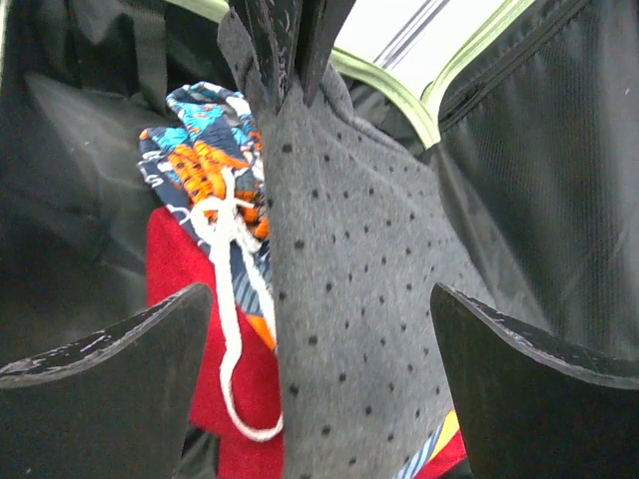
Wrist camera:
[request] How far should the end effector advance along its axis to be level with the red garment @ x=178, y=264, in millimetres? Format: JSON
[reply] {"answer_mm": 57}
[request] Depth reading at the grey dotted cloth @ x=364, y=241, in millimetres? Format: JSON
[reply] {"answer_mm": 206}
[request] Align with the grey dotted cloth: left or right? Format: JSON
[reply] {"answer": "right"}
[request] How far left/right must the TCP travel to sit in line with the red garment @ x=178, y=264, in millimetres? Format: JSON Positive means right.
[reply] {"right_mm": -83}
